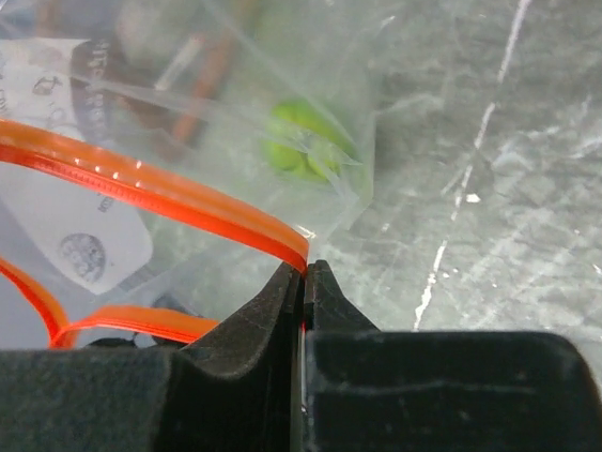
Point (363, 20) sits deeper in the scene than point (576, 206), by 0.081m.
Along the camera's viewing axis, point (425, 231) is 0.339m out.
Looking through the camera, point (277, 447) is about 0.068m away.
